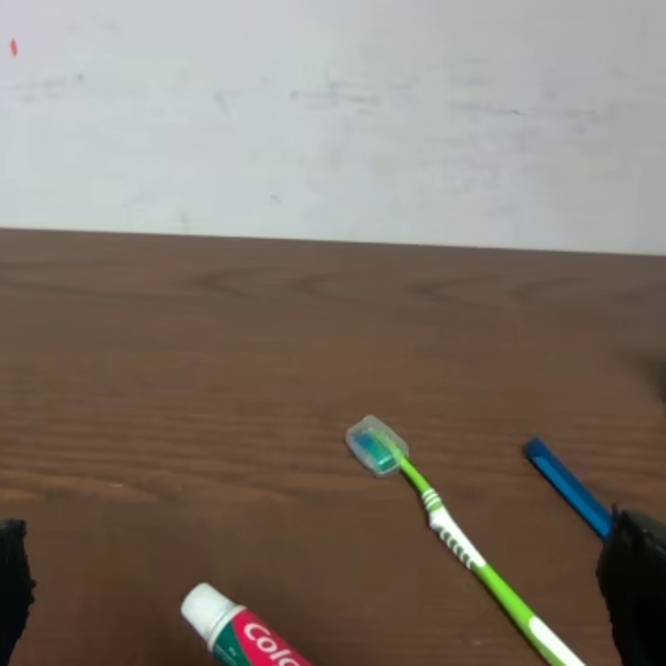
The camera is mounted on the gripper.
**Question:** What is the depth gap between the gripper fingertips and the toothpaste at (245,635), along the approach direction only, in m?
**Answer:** Still 0.086 m.

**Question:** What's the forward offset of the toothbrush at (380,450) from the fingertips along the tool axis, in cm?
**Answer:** Roughly 21.1 cm.

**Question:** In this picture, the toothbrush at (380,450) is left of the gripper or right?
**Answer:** Pretty sure it's right.

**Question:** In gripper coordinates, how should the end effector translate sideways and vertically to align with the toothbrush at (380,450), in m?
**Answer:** Move 0.044 m to the right and 0.140 m down.

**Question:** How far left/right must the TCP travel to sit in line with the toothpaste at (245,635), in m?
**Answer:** From here, 0.022 m to the left.

